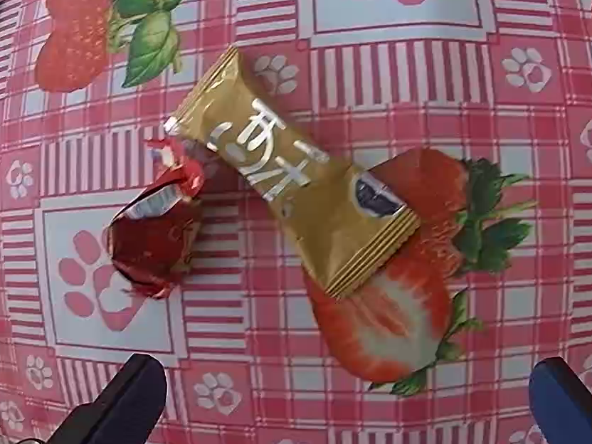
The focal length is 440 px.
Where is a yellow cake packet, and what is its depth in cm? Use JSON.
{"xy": [346, 223], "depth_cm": 15.3}
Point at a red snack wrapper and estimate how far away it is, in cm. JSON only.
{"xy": [149, 242], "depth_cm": 14.9}
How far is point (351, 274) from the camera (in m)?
0.155
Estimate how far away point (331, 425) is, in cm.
16.0
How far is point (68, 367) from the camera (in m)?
0.169
